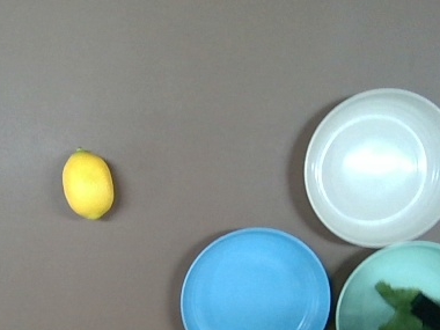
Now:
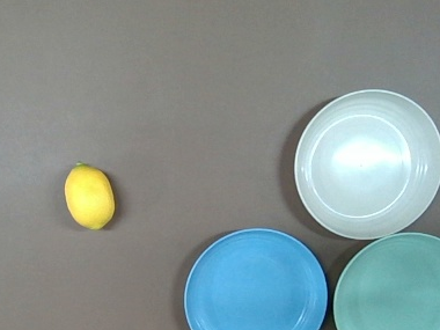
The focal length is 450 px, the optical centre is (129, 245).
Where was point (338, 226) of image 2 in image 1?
[346, 231]
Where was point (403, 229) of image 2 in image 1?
[414, 238]
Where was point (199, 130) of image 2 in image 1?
[207, 122]
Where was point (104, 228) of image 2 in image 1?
[102, 219]
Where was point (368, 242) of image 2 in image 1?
[376, 249]
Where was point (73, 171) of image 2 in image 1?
[72, 157]
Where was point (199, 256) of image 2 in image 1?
[199, 254]
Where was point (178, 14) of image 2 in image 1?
out of view
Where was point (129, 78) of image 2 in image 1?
[136, 62]
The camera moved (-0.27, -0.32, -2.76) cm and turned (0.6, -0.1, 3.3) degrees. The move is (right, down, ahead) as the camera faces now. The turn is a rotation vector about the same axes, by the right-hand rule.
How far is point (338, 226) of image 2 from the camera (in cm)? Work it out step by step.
In image 1: (346, 231)
Lens distortion: small
With the camera's turn undone = (346, 231) rotated by (-0.6, 0.1, -3.3) degrees = (346, 223)
Shift in x = 346 - 338 = 8 px, too small to triangulate
Depth by eye ~ 61.0 cm
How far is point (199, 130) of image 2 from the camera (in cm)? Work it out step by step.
In image 1: (207, 122)
Lens distortion: small
With the camera's turn undone = (207, 122) rotated by (-0.6, 0.1, -3.3) degrees = (201, 123)
Shift in y = 123 - 130 = -7 px, too small to triangulate
Depth by eye ~ 62.1 cm
